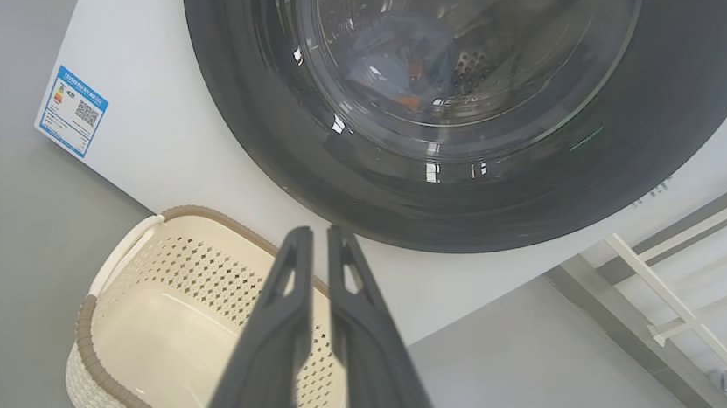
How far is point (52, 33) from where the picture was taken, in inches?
25.6
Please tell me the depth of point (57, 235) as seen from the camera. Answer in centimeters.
48.2
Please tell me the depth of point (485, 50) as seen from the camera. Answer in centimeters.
40.1
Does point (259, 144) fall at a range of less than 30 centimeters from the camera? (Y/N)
N
